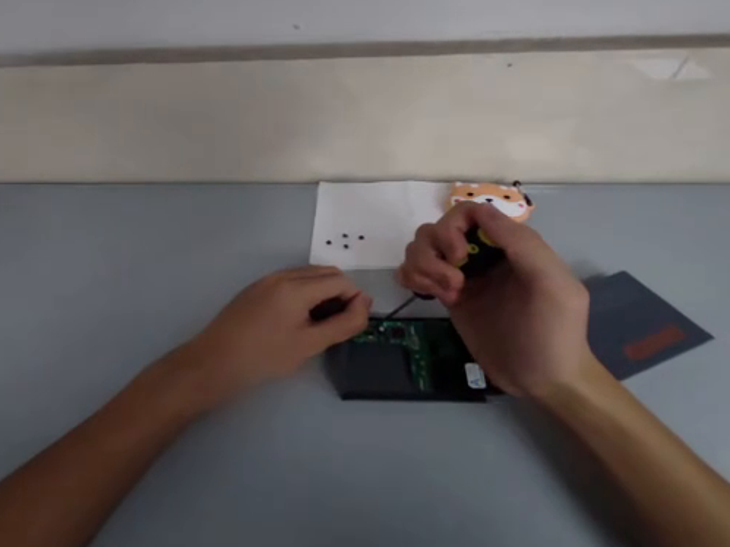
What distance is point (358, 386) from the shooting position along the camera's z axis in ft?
1.10

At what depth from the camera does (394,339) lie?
1.173 ft

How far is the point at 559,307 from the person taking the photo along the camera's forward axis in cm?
22.2

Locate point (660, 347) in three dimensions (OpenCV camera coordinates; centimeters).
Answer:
(18.4, 5.5, 33.8)

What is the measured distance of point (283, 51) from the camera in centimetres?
29.6

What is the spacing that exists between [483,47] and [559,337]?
259mm

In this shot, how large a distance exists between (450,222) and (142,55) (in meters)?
0.28

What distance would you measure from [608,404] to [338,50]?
1.044 feet

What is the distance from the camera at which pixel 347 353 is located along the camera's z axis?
0.34 m

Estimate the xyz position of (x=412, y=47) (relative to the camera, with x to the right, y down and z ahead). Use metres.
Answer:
(0.037, -0.217, 0.299)

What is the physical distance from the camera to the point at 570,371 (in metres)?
0.24

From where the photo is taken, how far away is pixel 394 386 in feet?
1.12

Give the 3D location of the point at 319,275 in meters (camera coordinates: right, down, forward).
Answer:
(-0.032, 0.000, 0.331)

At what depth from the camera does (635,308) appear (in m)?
0.36

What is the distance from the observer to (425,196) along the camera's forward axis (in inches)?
17.09
